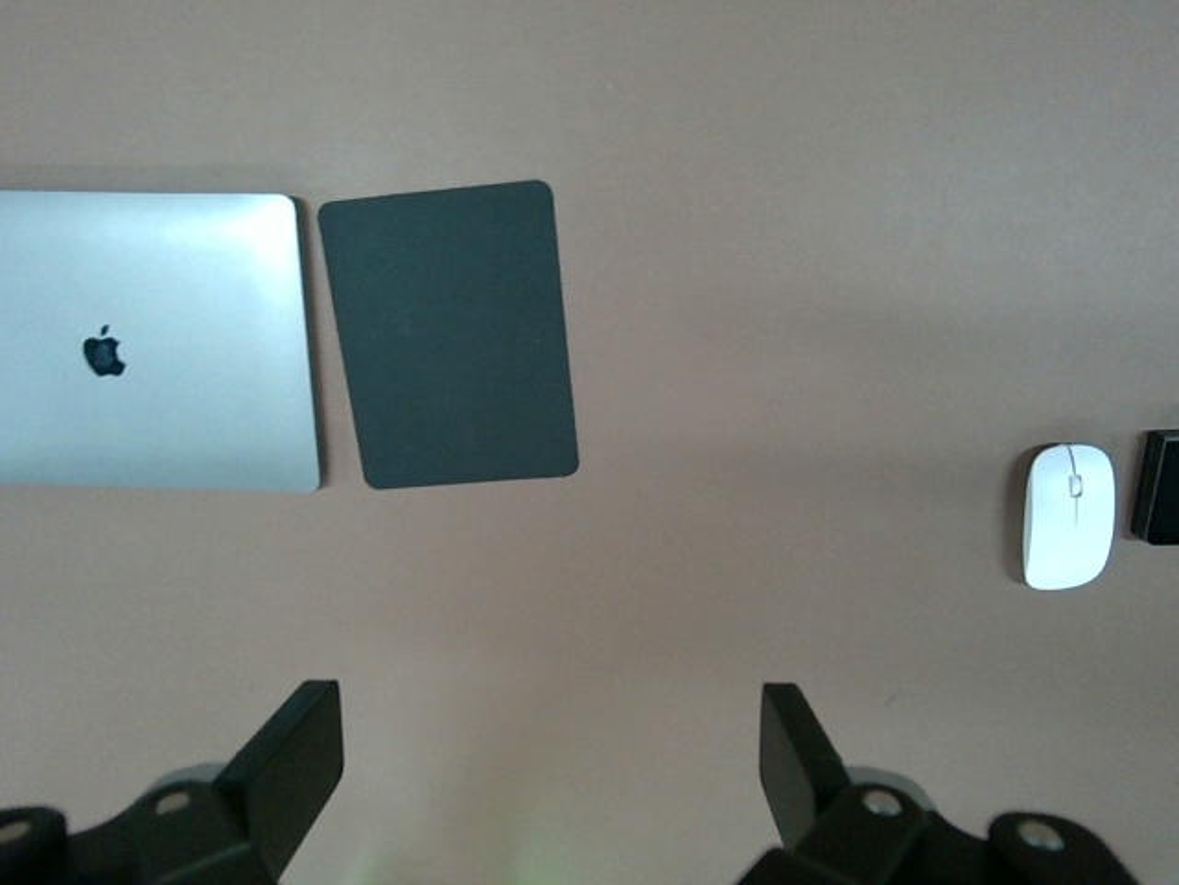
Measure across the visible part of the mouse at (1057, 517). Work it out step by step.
True span: about 6.2 cm
Endpoints: (1025, 517), (1113, 517)
Span in the image = 1113 - 1025 = 88 px
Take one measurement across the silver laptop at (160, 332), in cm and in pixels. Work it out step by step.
True span: about 21.3 cm
Endpoints: (160, 194), (160, 485)
Span in the image = 485 - 194 = 291 px
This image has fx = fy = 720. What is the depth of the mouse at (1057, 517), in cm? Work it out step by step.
Distance = focal length * true span / span in the image = 720 * 6.2 / 88 = 50.7 cm
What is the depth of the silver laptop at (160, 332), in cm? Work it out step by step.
Distance = focal length * true span / span in the image = 720 * 21.3 / 291 = 52.7 cm
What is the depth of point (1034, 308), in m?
0.491
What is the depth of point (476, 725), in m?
0.596
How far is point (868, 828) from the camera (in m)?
0.099
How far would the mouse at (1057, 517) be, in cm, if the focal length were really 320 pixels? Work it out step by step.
Distance = focal length * true span / span in the image = 320 * 6.2 / 88 = 22.5 cm
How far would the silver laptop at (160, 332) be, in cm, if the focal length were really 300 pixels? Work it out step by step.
Distance = focal length * true span / span in the image = 300 * 21.3 / 291 = 22.0 cm
